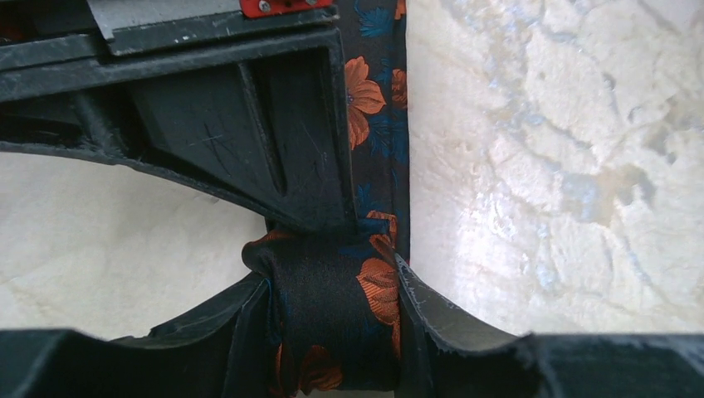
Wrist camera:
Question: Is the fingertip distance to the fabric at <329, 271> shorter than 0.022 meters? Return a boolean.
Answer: false

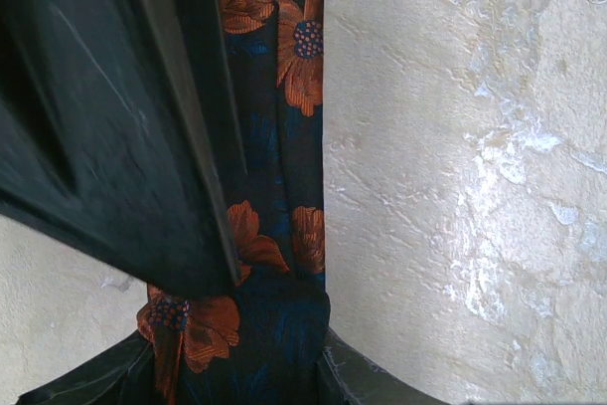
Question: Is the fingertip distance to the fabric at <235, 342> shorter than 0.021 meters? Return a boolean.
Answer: false

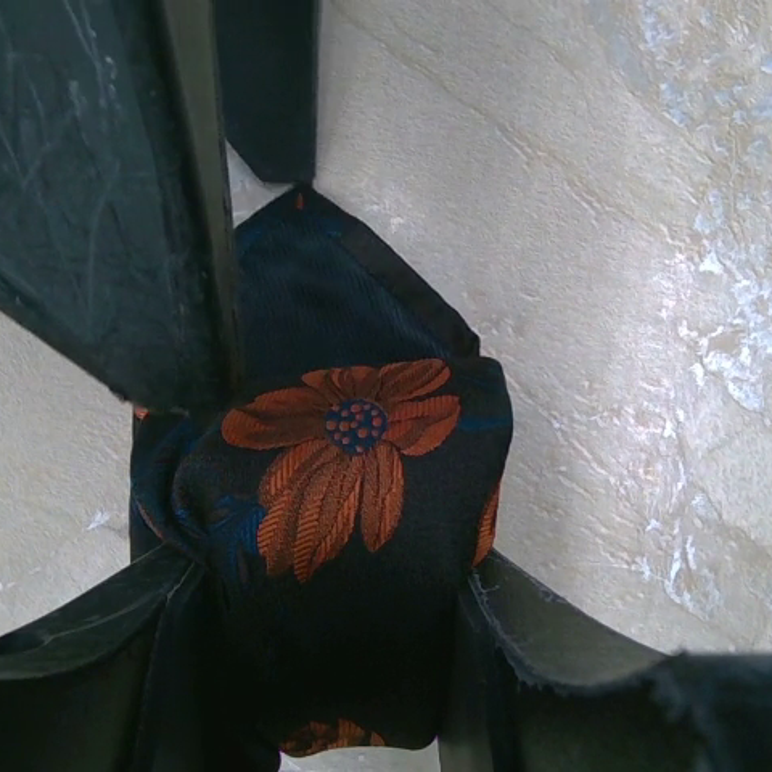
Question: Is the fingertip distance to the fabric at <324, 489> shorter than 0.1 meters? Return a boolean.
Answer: true

